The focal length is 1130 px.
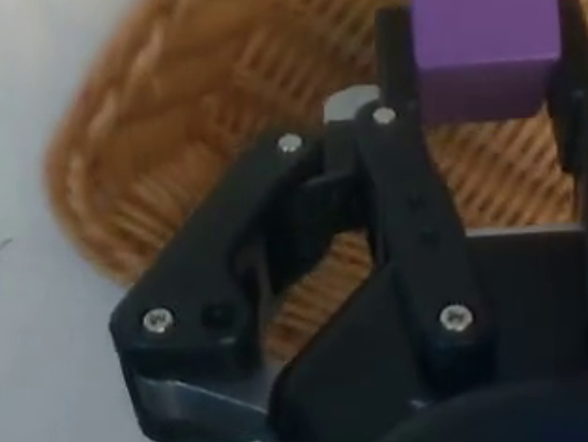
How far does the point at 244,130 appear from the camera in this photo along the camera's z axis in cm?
36.6

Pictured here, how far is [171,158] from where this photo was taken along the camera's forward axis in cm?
35.3

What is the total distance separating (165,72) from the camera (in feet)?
1.033

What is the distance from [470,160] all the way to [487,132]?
1.1cm

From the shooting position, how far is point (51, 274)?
1.355 feet

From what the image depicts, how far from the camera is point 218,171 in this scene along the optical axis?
0.367m

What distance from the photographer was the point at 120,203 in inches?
13.21

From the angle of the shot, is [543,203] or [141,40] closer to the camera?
[141,40]

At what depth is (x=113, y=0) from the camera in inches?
14.21

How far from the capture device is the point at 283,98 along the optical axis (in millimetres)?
359

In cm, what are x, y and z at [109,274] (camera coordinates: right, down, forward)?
(-5.4, 1.6, 33.2)

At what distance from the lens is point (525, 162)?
1.185ft

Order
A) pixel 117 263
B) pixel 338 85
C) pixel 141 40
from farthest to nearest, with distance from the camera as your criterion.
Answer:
pixel 338 85 > pixel 117 263 > pixel 141 40

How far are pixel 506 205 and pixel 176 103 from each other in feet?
0.367

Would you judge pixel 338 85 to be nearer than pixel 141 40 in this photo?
No

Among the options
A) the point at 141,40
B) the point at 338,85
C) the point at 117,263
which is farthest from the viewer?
the point at 338,85

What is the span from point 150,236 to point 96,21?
76mm

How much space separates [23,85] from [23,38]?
0.016 meters

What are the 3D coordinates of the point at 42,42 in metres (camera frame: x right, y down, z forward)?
(-0.081, -0.058, 0.370)

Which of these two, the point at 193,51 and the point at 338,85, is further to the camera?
the point at 338,85

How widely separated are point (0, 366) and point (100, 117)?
16.0 centimetres

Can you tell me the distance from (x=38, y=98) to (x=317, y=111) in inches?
3.70

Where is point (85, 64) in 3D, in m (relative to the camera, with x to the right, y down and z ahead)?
(-0.068, -0.051, 0.372)
